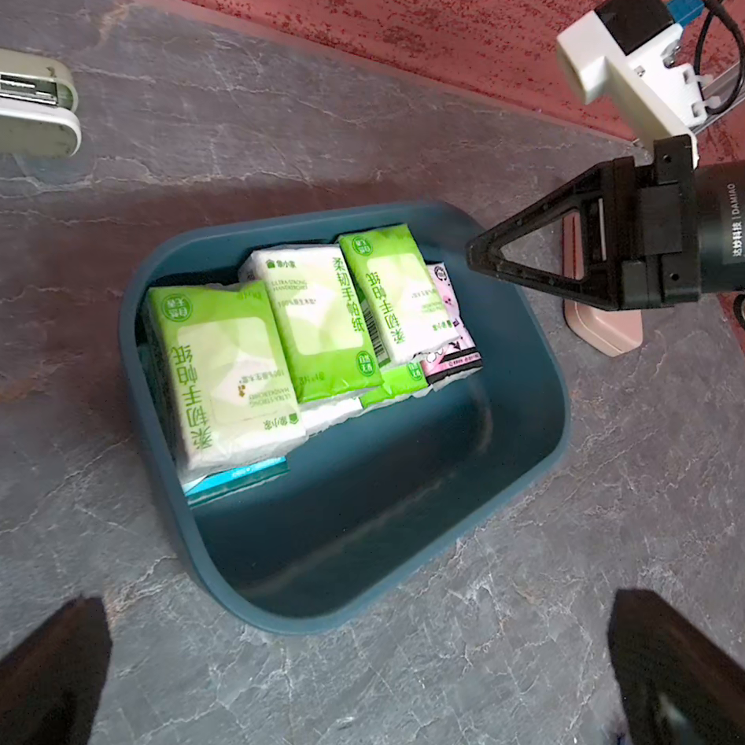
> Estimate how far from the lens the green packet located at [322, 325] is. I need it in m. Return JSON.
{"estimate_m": 0.258}
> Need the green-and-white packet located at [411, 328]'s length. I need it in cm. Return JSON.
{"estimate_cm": 7.3}
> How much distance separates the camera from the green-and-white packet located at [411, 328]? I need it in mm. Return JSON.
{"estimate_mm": 290}
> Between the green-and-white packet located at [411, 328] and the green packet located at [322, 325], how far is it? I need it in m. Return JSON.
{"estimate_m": 0.056}
